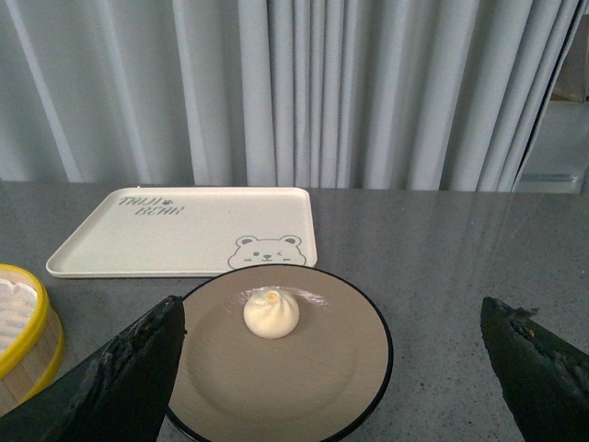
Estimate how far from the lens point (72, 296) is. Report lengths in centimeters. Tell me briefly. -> From the viewpoint of this photo, point (72, 296) is 46.3 cm away.
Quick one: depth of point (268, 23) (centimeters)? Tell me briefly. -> The estimated depth of point (268, 23) from the camera is 59.8 cm.
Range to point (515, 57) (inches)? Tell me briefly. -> The distance from the camera to point (515, 57) is 24.3 in.
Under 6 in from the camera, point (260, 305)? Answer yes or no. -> no
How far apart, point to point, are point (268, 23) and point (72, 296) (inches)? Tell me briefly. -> Point (72, 296) lies at a distance from point (268, 23) of about 19.8 in.
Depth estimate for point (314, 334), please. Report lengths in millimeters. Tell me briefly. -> Seen from the camera, point (314, 334) lies at a depth of 389 mm.
